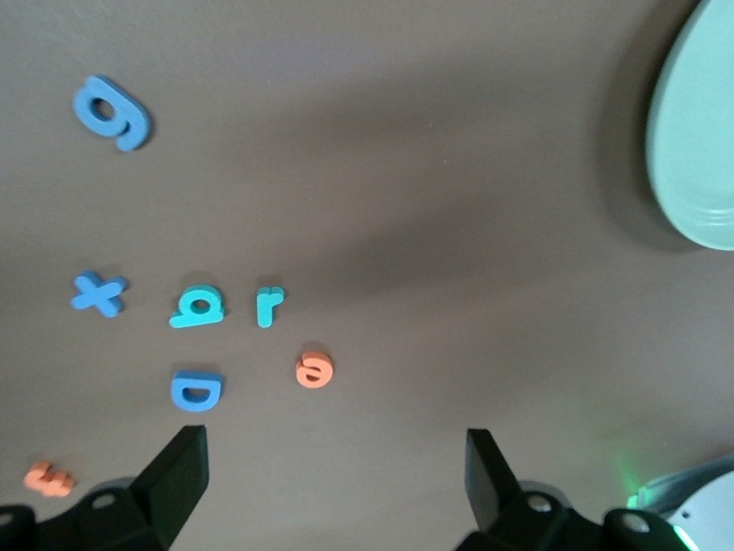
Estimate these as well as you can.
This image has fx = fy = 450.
So how far away from us is the spot at pixel (408,321) in this picture? Round it. Answer in a sentence.
=> The depth is 0.31 metres.
Could you tell me how far apart the spot at pixel (432,35) and the green plate @ (699,149) really are? Round it. Tell me briefly.
=> About 0.20 metres apart.
What's the range from the camera to the green plate @ (699,149)? Round it. Answer in a sentence.
=> It's roughly 0.29 metres from the lens.
How much distance separates the camera from the spot at pixel (139,107)? Round it. Answer in a sentence.
=> I'd say 0.22 metres.
